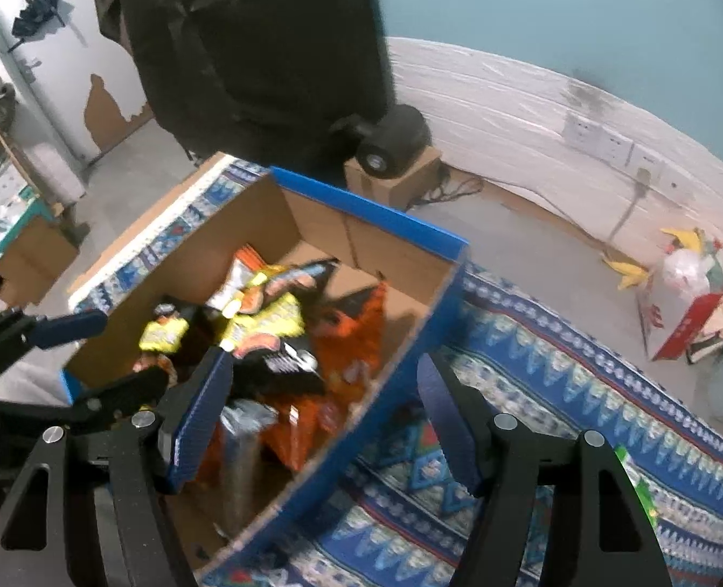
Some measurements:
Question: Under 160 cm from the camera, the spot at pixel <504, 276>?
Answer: yes

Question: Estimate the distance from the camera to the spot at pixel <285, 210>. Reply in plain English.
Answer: The camera is 36.0 cm from the spot at pixel <285, 210>.

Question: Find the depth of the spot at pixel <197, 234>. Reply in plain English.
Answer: 28.7 cm.

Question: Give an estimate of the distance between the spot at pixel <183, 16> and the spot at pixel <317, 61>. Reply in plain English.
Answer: roughly 32.3 cm

